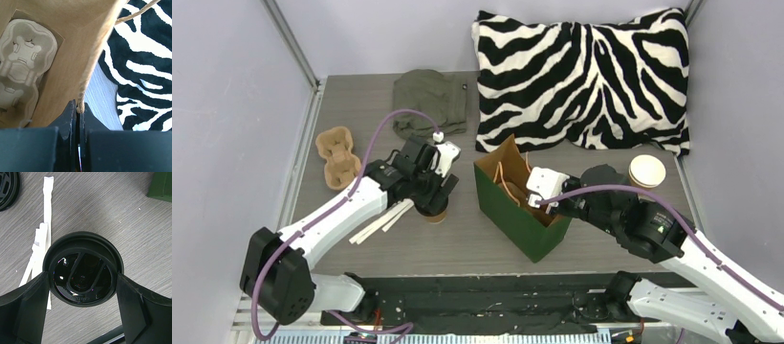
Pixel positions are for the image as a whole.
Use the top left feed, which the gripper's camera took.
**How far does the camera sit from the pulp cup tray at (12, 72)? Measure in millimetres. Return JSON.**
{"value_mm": 261}

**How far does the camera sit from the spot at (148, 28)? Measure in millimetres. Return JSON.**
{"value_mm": 393}

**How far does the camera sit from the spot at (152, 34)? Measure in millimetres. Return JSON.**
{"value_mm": 393}

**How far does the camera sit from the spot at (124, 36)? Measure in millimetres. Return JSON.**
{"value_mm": 416}

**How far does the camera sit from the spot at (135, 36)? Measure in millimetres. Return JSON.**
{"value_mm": 405}

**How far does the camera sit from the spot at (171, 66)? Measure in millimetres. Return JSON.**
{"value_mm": 400}

